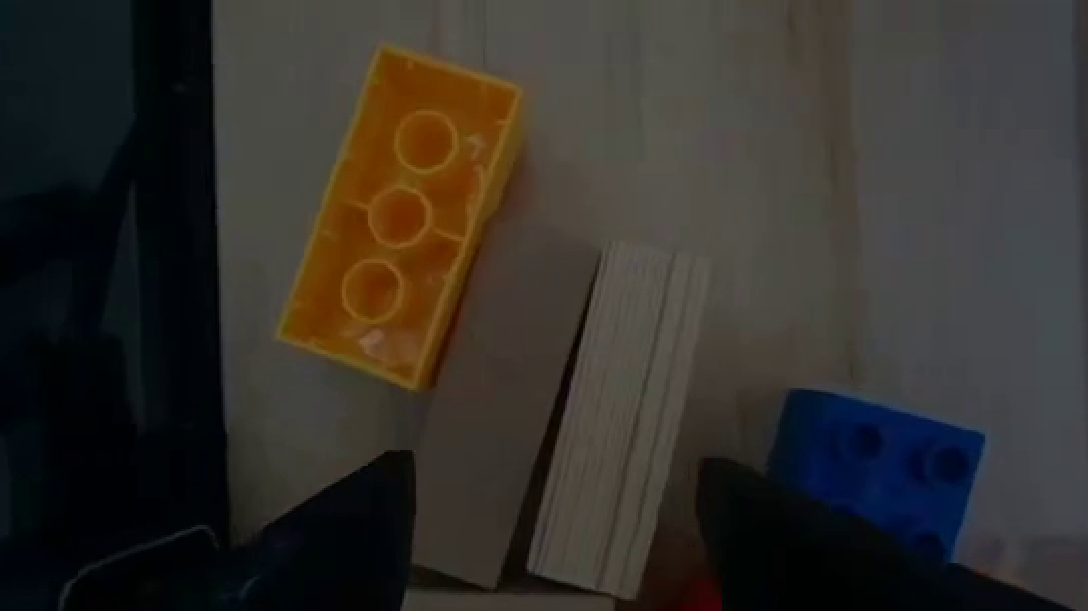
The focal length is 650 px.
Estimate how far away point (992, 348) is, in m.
0.140
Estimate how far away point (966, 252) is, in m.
0.141
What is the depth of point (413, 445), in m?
0.152
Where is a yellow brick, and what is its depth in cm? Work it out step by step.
Location: (401, 212)
Endpoints: (351, 366), (459, 68)
Apparent size = √((459 − 351)² + (366 − 68)²) = 317 px
True size ≈ 6.3 cm
Depth = focal length × true size ÷ apparent size = 650 × 6.3 ÷ 317 = 12.9 cm
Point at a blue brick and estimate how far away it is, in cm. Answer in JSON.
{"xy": [879, 467], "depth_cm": 12.2}
